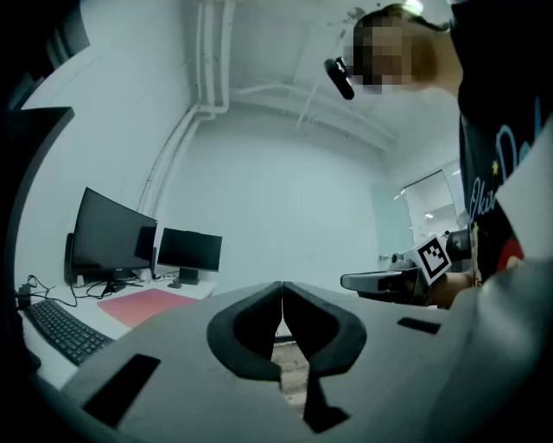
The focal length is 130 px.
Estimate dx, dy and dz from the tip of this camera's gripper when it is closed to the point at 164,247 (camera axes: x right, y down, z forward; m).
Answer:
(-0.987, 0.185, 0.787)

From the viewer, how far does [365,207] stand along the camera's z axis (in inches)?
80.27

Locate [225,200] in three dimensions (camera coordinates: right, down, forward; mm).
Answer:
(-603, -227, 1418)

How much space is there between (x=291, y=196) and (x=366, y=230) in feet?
4.555

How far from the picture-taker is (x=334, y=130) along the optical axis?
93.14 inches

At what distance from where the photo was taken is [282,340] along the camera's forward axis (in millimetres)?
1211

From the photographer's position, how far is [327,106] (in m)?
1.900

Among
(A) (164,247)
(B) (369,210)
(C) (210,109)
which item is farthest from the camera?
(B) (369,210)

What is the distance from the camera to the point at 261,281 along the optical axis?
1.319m

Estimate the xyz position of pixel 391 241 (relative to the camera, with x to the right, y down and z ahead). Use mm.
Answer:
(2160, 415, 2025)

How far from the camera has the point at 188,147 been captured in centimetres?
144.1

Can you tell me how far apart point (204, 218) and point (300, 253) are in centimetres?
115.9

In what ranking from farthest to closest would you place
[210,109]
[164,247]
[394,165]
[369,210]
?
[394,165]
[369,210]
[210,109]
[164,247]

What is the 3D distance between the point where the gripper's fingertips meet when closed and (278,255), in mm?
1374

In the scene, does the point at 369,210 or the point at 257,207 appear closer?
the point at 257,207

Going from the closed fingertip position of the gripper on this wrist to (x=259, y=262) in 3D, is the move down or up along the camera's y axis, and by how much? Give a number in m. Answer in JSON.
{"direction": "down", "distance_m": 0.405}

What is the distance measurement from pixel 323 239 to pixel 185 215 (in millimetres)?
1683

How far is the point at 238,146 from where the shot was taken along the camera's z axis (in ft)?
5.399

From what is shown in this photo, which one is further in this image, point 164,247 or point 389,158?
point 389,158

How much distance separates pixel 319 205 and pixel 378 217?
4.331 feet

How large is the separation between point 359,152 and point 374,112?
0.914 metres

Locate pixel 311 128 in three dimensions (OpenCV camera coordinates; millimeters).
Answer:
(634, -1787, 2199)

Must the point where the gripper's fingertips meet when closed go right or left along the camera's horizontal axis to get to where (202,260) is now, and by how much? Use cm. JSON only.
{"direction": "left", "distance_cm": 67.1}

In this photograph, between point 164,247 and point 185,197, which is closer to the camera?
point 164,247

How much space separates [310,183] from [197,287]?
5.876 feet

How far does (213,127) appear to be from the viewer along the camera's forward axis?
5.346 feet

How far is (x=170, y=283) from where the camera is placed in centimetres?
76.6
